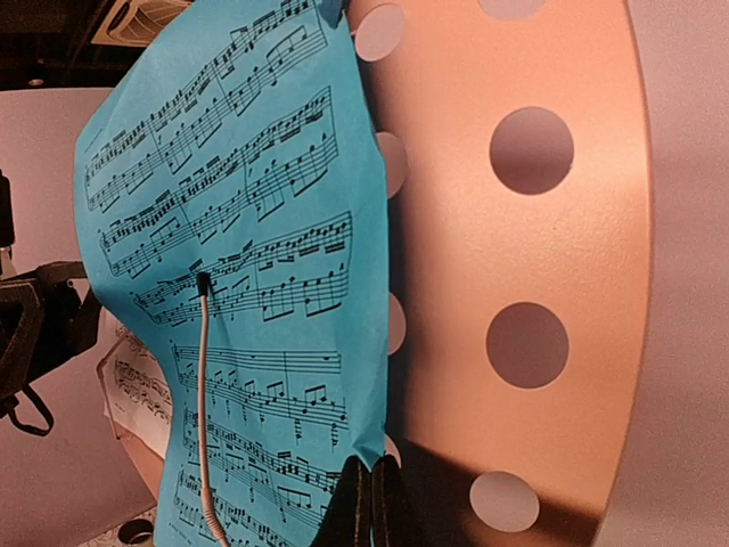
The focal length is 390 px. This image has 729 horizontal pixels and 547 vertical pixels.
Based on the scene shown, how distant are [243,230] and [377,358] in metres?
0.07

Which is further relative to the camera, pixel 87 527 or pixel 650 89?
pixel 87 527

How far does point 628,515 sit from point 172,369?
0.22m

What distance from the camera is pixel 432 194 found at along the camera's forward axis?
0.09 metres

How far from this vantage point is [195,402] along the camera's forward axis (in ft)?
0.62

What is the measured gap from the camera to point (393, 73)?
0.10 metres

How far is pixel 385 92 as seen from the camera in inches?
3.88

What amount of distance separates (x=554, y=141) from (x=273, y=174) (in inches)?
3.36

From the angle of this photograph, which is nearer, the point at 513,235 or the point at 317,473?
the point at 513,235

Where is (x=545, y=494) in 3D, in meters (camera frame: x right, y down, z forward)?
(0.043, 0.054, 0.076)

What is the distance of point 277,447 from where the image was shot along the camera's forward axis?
0.13 metres

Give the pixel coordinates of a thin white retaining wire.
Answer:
(202, 398)

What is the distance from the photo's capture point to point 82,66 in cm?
241.7

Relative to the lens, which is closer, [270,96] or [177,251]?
[270,96]

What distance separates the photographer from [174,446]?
0.20m

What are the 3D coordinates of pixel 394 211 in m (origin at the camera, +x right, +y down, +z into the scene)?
(0.007, -0.015, 0.099)

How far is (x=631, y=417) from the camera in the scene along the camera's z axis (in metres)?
0.07

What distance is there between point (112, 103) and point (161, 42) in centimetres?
4.6
